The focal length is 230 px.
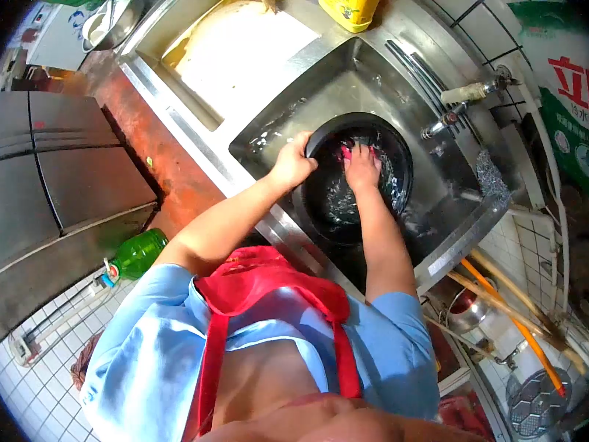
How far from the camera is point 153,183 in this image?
1.266 metres

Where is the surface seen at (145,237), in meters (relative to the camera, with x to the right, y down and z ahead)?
(-0.961, 0.100, 1.219)

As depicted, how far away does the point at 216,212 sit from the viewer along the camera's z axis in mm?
314

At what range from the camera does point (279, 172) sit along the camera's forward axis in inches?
14.76

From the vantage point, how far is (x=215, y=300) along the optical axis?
21.9 cm

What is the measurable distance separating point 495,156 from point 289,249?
548mm

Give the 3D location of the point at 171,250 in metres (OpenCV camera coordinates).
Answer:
(-0.170, 0.039, 0.276)

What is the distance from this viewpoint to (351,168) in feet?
1.722

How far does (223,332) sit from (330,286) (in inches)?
6.43

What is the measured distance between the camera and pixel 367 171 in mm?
505

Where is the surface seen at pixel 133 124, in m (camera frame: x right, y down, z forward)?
(-1.156, -0.694, 1.204)

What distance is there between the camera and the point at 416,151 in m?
0.530

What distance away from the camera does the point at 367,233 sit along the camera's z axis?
16.77 inches

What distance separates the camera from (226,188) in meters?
0.490

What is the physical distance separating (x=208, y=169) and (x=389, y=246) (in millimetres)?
410
